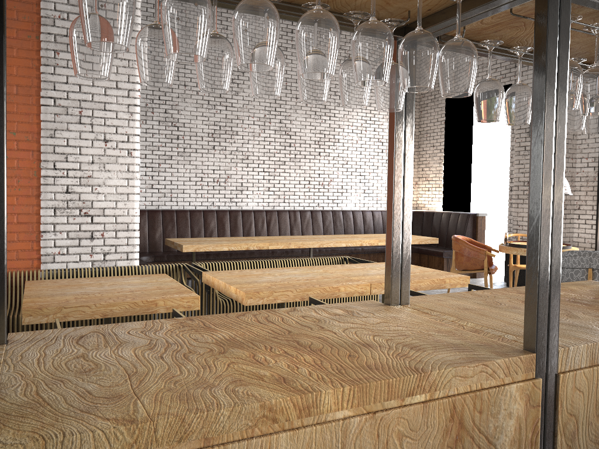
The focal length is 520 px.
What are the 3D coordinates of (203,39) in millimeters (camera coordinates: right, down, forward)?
(-185, -338, 1005)

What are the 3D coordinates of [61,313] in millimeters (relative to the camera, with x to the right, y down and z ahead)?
(-1344, 561, 2931)

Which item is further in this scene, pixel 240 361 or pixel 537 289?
pixel 537 289

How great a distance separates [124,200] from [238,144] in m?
4.40

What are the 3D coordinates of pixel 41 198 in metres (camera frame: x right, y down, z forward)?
(-2.24, -0.13, 4.52)

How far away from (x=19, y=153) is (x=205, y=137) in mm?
4493

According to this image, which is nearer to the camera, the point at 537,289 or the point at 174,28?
the point at 174,28

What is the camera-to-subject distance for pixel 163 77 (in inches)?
49.2

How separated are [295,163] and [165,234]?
2828 millimetres

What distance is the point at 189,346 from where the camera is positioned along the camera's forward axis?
1.26 metres

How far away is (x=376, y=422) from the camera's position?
1.04m

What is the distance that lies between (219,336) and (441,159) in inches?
374

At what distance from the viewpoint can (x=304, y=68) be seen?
1132mm

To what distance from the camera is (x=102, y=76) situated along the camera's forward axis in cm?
125

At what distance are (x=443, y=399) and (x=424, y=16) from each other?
3.70ft

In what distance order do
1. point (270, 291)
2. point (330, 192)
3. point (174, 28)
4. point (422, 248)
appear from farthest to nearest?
point (330, 192)
point (422, 248)
point (270, 291)
point (174, 28)

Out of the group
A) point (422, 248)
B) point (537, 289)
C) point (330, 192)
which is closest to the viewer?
point (537, 289)

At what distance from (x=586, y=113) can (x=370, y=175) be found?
8.79 meters

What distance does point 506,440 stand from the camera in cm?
121

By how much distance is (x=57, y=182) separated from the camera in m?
4.56

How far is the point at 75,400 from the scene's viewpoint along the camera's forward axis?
0.92 m

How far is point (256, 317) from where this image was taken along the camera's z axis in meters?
1.57

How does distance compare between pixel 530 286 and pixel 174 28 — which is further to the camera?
pixel 530 286
